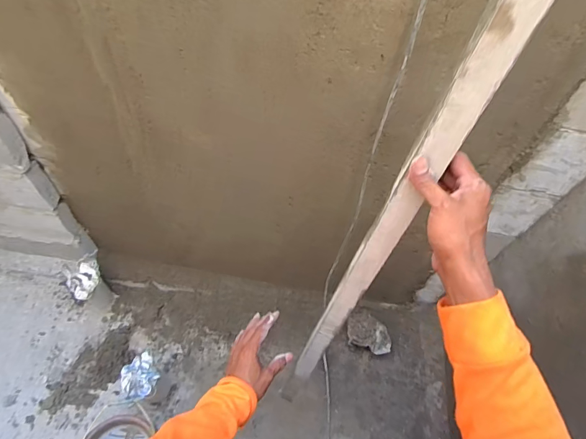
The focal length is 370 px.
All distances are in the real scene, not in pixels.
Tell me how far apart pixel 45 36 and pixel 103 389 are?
1.204m

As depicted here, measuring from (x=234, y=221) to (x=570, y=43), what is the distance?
1045 mm

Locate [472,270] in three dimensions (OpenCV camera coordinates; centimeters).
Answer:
(18.1, 5.1, 37.8)

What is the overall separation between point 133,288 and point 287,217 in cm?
83.3

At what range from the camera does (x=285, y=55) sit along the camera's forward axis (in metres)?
0.777

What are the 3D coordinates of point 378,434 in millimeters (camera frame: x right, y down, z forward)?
(318, 807, 1398)

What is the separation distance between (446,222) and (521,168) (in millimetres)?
718

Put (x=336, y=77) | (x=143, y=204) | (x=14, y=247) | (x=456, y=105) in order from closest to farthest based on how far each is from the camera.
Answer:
(x=456, y=105)
(x=336, y=77)
(x=143, y=204)
(x=14, y=247)

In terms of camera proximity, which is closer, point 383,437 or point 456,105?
point 456,105

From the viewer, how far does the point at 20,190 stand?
1.208 m

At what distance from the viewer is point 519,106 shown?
804mm

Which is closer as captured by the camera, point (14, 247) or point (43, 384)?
point (43, 384)

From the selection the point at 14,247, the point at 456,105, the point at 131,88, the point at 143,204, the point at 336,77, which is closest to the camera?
the point at 456,105

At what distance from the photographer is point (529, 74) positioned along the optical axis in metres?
0.749

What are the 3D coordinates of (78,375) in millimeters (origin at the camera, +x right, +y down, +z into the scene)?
(-802, 583, 1370)

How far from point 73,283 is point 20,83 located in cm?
76.4

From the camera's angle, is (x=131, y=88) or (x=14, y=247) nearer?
(x=131, y=88)

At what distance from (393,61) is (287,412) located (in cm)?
122.1

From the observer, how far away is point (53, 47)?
0.847 meters

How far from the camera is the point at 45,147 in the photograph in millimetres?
1103

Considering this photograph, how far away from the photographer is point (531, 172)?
95.8 centimetres

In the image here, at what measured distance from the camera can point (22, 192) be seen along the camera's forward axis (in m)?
1.219

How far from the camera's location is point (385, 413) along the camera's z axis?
143.8 centimetres
